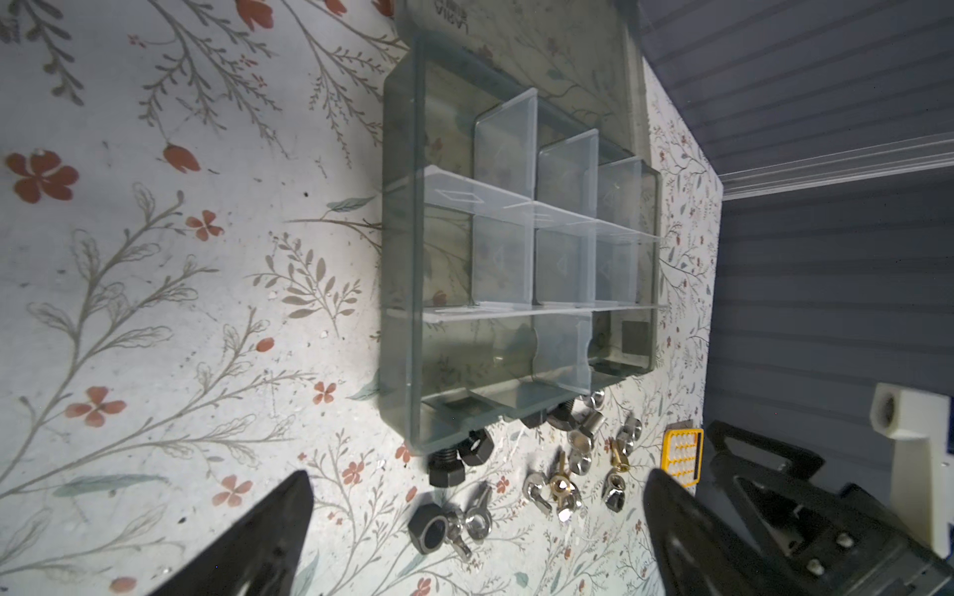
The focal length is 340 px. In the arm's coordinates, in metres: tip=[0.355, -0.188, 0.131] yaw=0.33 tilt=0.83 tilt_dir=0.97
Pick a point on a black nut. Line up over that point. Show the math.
Black nut: at (429, 527)
Spot straight below the gripper: (330, 395)
Error right in the picture ≈ 0.057 m
Error up in the picture ≈ -0.088 m
Picture right, in the arm's axes = (cos(yaw), sin(yaw)) = (cos(0.33), sin(0.33)) = (0.946, 0.324)
Picture up, in the arm's axes = (-sin(yaw), cos(yaw)) = (-0.324, 0.946)
Move = error right · picture right + error up · picture up = 0.057 · (0.946, 0.324) + (-0.088) · (-0.324, 0.946) = (0.082, -0.065) m
Target = tip + move = (0.355, -0.188) + (0.082, -0.065) = (0.437, -0.253) m
Distance to move = √(0.082² + (-0.065)²) = 0.105 m
Lined up before moving (within 0.02 m)? 0.105 ≥ 0.02, so no
